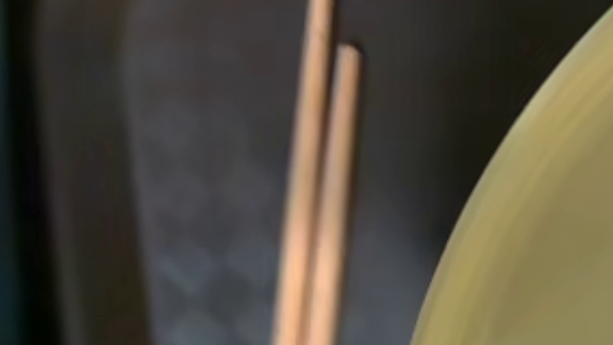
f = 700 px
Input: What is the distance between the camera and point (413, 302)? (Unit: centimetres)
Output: 15.6 cm
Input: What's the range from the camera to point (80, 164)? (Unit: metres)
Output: 0.184 m
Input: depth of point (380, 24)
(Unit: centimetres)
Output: 16.3 cm
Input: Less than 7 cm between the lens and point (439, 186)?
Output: nope
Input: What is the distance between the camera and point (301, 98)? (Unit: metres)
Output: 0.167 m
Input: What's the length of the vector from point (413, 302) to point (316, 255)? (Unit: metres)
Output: 0.025 m
